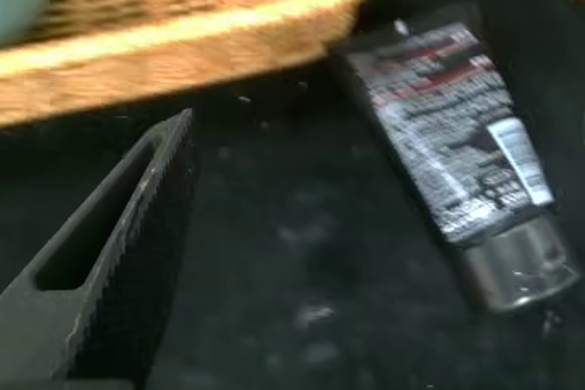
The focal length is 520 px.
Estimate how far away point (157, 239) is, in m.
0.10
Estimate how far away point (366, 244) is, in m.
0.23
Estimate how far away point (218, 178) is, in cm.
22.3
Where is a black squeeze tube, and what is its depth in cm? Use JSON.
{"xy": [418, 66], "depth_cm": 22.7}
